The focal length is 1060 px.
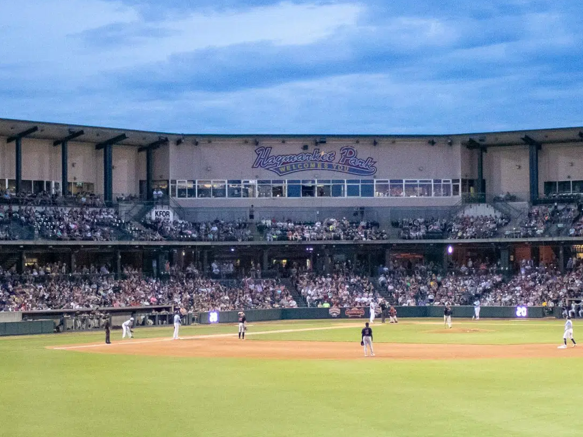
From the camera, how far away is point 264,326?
6922 centimetres

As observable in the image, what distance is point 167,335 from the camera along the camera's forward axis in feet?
201

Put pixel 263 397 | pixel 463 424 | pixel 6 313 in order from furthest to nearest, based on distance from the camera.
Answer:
1. pixel 6 313
2. pixel 263 397
3. pixel 463 424

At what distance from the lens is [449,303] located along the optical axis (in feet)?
260

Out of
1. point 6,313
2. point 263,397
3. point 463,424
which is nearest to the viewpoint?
point 463,424

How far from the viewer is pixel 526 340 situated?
5169 cm

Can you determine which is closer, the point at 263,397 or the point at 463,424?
the point at 463,424

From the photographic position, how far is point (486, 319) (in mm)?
73516

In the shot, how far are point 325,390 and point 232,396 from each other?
288cm

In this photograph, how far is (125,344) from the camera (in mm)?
53089

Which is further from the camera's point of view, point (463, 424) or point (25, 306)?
point (25, 306)

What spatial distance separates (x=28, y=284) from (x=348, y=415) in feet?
164

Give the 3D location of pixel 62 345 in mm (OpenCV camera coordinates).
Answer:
(-11539, 6410, 53334)

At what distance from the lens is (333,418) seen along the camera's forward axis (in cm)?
2494

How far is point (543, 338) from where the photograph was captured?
5336cm

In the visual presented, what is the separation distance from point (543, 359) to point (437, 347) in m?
8.00

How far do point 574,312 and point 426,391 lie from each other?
151ft

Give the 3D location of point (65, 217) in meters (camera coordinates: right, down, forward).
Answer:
(-16.71, -0.08, 78.26)

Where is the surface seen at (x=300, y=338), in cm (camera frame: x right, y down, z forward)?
(49, 640, 5644)

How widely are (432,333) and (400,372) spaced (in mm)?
23345

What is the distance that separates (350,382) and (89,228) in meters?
48.5

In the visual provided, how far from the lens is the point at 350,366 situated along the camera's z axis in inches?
1532
